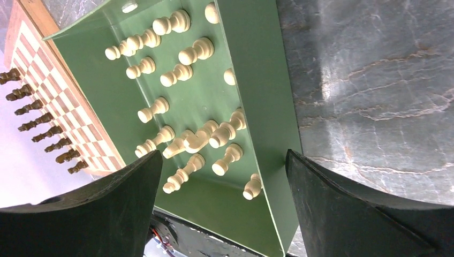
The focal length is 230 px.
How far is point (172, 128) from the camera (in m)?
0.26
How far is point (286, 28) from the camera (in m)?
0.14
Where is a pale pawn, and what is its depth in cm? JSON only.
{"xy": [159, 107], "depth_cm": 24.0}
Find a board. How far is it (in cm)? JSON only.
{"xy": [29, 53], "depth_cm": 35.3}
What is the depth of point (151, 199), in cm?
12.9
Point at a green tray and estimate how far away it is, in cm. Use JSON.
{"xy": [257, 221], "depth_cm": 19.9}
